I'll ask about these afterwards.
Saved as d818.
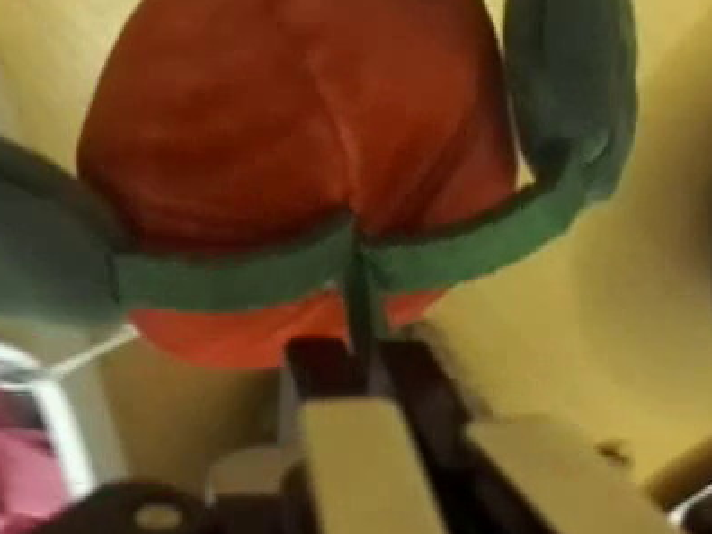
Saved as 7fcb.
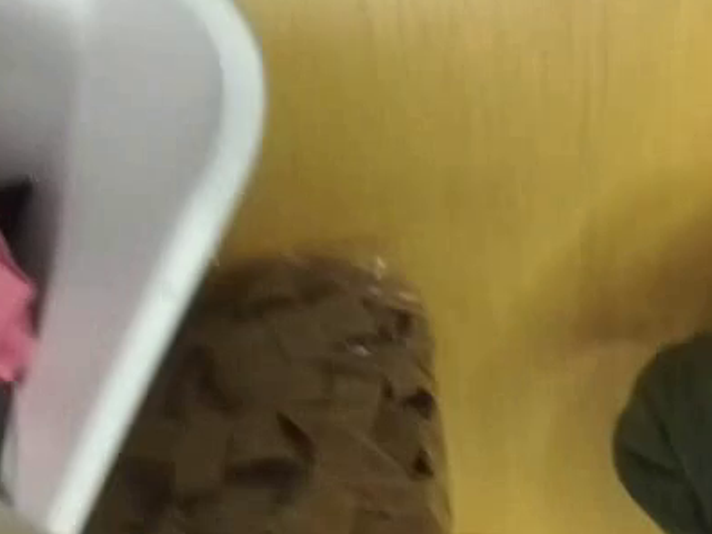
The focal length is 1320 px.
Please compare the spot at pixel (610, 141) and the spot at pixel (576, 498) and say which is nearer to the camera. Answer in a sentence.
The spot at pixel (610, 141) is the nearer one.
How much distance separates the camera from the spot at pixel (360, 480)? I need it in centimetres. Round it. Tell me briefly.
37 cm.
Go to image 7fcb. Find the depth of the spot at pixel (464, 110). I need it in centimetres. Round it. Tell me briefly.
Roughly 37 cm.
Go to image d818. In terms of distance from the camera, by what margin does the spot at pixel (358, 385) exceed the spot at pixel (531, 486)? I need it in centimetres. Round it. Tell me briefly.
Something like 2 cm.
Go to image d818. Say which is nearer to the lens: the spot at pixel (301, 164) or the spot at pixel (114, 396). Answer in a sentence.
The spot at pixel (301, 164) is nearer the lens.
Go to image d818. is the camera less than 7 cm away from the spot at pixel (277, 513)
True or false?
false
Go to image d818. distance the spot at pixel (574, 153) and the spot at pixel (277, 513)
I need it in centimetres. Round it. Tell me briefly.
Around 6 cm, point to point.
